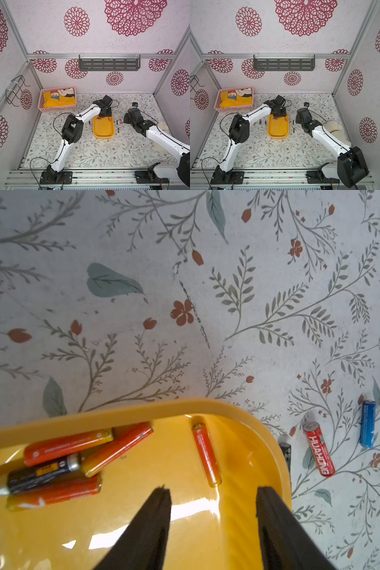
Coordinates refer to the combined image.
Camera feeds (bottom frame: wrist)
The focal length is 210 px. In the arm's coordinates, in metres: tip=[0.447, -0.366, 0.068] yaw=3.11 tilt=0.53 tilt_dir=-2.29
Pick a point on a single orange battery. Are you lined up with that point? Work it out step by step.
Single orange battery: at (206, 453)
Where the gripper would land: (190, 447)
Gap right in the picture ~ 0.011 m
Gap up in the picture ~ -0.004 m
Picture right, in the arm's axes = (cos(yaw), sin(yaw)) = (cos(3.11), sin(3.11)) = (-1.000, 0.032)
Picture up, in the arm's axes = (-sin(yaw), cos(yaw)) = (-0.032, -1.000)
Move = gap right * picture right + gap up * picture up = 0.011 * (-1.000, 0.032) + (-0.004) * (-0.032, -1.000) = (-0.011, 0.004) m
Goal = tip + move = (0.447, -0.366) + (-0.011, 0.004) = (0.436, -0.362) m
Length of the move = sqrt((-0.011)**2 + 0.004**2) = 0.012 m
Lined up (within 0.02 m)? 0.012 < 0.02, so yes
